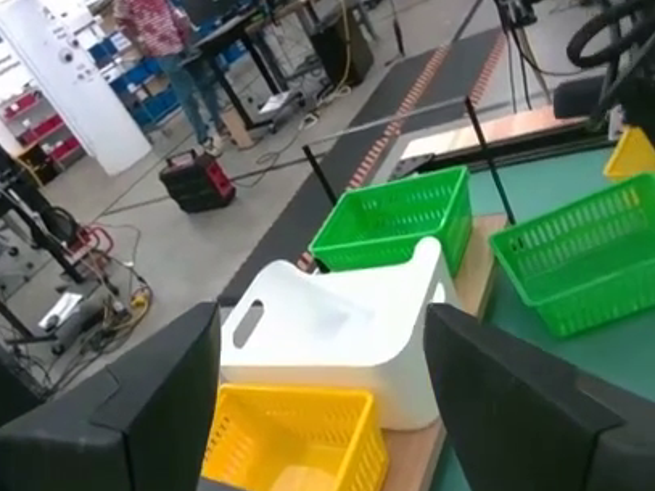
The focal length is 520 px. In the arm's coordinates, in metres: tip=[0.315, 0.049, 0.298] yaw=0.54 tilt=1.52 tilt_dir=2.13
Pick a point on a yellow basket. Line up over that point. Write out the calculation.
Yellow basket: at (295, 440)
Where the gripper would land: below the image
Error right in the image ≈ -0.119 m
Error up in the image ≈ 0.253 m
Image right, in the arm's axes = (cos(yaw), sin(yaw)) = (cos(0.54), sin(0.54)) = (0.858, 0.514)
Image up, in the arm's axes = (-sin(yaw), cos(yaw)) = (-0.514, 0.858)
Move = error right · image right + error up · image up = -0.119 · (0.858, 0.514) + 0.253 · (-0.514, 0.858) = (-0.232, 0.156) m
Goal = tip + move = (0.315, 0.049) + (-0.232, 0.156) = (0.083, 0.205) m
Length of the move = √((-0.232)² + 0.156²) = 0.280 m
Lined up already (within 0.02 m)? 0.280 ≥ 0.02, so no
